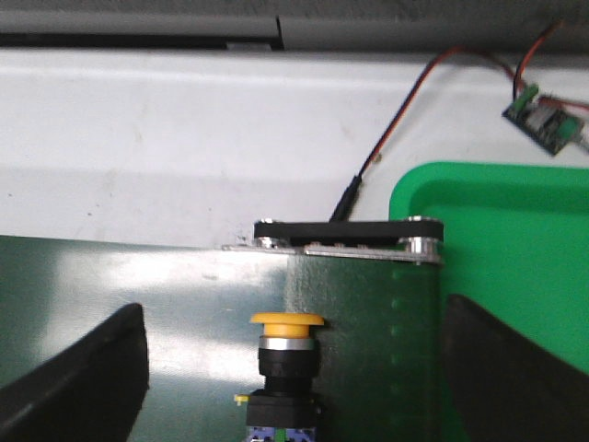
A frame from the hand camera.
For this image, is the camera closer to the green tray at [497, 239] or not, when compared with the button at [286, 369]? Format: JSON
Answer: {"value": false}
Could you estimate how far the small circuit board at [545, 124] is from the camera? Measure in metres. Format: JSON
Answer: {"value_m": 0.339}
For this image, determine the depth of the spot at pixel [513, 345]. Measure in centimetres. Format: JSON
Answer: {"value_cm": 8.7}
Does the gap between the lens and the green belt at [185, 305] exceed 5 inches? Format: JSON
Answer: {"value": true}
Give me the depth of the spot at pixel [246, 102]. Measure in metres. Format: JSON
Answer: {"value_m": 0.375}
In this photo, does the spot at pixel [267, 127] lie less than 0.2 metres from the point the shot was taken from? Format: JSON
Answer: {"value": false}
